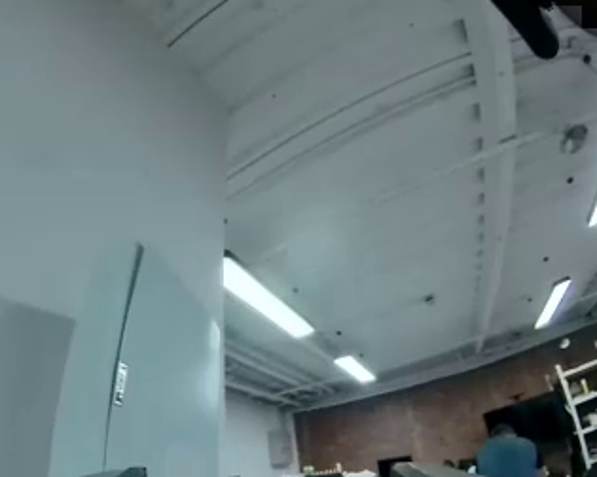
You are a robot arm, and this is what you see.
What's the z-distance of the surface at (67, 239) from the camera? 0.34 m
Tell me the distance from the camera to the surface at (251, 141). 1.55 m
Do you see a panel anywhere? yes
